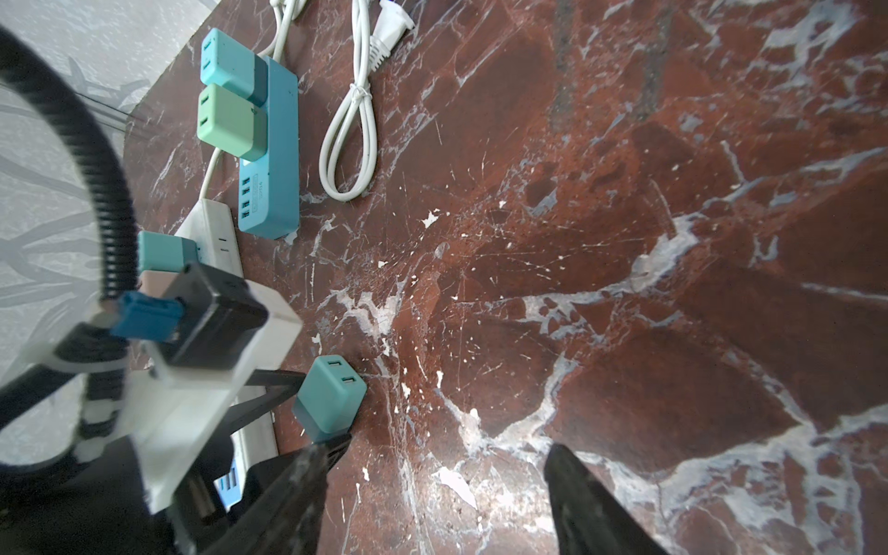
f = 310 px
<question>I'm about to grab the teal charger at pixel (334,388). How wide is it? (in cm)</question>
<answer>4.4</answer>
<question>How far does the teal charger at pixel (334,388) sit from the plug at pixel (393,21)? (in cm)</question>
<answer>25.4</answer>
